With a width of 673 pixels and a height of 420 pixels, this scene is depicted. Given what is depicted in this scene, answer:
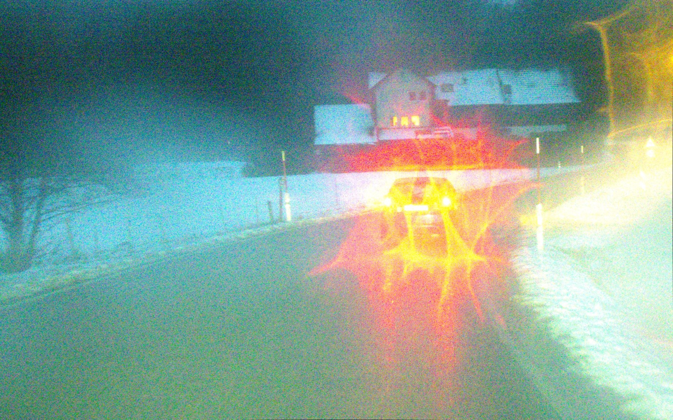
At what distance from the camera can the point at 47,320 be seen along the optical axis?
13.1m

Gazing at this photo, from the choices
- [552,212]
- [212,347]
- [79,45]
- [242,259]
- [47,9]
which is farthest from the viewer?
[47,9]

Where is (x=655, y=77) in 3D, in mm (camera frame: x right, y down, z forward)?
(19395, -7701, 72366)

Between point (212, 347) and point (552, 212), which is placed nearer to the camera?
point (212, 347)

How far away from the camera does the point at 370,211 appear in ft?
84.1

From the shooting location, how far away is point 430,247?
83.4 feet

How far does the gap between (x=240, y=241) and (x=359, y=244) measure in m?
3.83

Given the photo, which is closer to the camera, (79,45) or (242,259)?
(242,259)

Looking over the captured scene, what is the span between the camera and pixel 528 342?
11926mm

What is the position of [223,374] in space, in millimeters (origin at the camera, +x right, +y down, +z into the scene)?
(-892, 1358, 9715)

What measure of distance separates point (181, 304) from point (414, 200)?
36.3ft

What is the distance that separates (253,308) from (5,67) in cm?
2299

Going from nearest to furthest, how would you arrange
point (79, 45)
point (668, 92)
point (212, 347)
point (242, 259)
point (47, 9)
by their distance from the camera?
point (212, 347) < point (242, 259) < point (79, 45) < point (47, 9) < point (668, 92)

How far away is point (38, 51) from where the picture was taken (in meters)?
35.5

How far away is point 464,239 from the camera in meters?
25.3

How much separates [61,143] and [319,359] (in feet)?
83.7

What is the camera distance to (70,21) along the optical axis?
1385 inches

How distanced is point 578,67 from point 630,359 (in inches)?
544

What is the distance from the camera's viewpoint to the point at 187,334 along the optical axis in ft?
40.4

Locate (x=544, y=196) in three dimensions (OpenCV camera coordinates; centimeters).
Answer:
(419, -18, 2399)

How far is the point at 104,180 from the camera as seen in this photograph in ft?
125

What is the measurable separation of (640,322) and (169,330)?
5.47 metres

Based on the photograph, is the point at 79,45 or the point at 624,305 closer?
the point at 624,305
